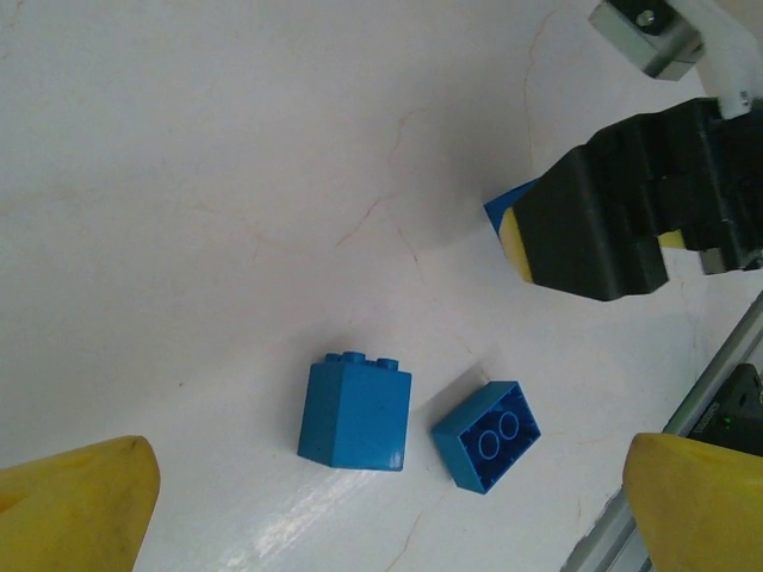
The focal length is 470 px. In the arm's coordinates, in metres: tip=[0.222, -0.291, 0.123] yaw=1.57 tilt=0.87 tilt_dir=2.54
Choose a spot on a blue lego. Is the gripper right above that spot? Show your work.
Blue lego: at (359, 398)
Spot straight below the gripper: (236, 431)
Offset right in the image ≈ 0.036 m
Offset up in the image ≈ 0.012 m
Image right, in the arm's axes = (cos(yaw), sin(yaw)) = (cos(1.57), sin(1.57)) = (0.001, 1.000)
Image up, in the arm's axes = (-sin(yaw), cos(yaw)) = (-1.000, 0.001)
Move = offset right × image right + offset up × image up = 0.036 × (0.001, 1.000) + 0.012 × (-1.000, 0.001) = (-0.012, 0.036) m
Target = tip + move = (0.222, -0.291) + (-0.012, 0.036) = (0.210, -0.255) m
Distance to move = √((-0.012)² + 0.036²) = 0.038 m
Lined up (within 0.02 m)? 0.038 ≥ 0.02, so no
